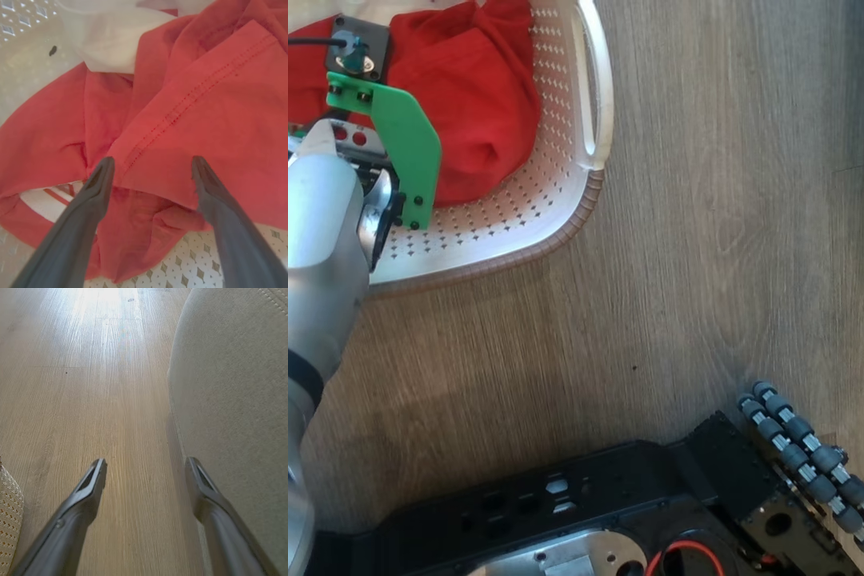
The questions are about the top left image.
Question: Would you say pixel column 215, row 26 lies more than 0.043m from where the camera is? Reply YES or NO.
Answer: YES

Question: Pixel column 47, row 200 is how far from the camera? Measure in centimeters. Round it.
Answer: 17cm

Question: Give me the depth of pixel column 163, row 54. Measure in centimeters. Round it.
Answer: 11cm

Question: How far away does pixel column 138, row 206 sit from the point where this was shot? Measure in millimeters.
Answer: 147mm

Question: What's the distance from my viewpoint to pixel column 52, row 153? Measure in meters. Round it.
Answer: 0.16m

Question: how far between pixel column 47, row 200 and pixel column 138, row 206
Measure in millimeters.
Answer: 81mm

